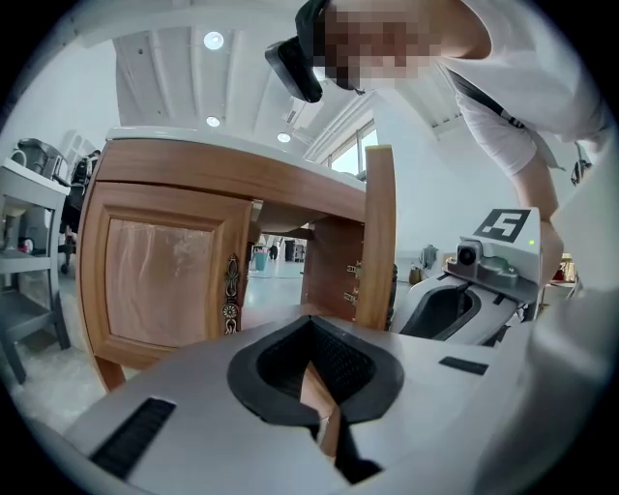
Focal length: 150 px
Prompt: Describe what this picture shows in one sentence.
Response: A wooden cabinet with one door closed and another swung open stands in a bright white room, while a person with a blurred face and a device on their head leans in from the upper right behind the gripper equipment.

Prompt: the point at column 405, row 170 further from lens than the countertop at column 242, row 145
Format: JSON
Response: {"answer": true}

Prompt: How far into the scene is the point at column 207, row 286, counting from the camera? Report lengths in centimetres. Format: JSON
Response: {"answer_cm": 18}

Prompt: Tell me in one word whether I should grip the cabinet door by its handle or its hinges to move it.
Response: Handle

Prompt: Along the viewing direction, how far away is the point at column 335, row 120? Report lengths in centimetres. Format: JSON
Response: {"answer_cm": 431}

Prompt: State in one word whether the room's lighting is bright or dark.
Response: Bright

